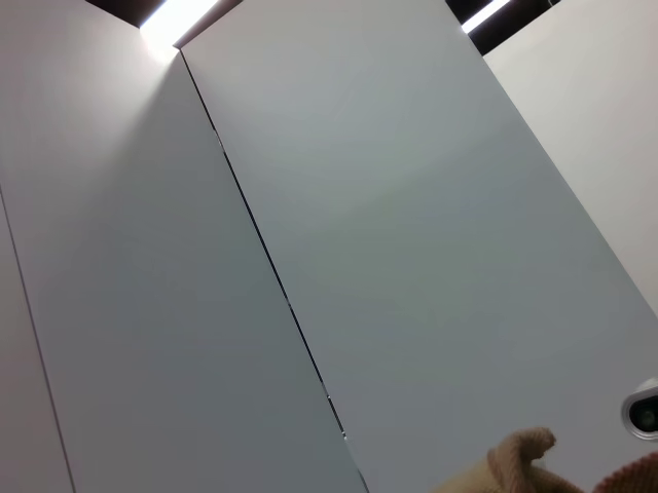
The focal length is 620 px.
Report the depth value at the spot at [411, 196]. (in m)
The camera is 0.904 m from the spot at [411, 196].
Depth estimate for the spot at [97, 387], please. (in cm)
Maybe 58.9 cm.
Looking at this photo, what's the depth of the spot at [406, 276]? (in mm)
That's 887 mm.
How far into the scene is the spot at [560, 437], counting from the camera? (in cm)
About 76.2 cm from the camera.
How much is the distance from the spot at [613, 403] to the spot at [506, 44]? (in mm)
My estimate is 1257 mm.
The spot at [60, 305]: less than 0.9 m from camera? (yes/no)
Yes
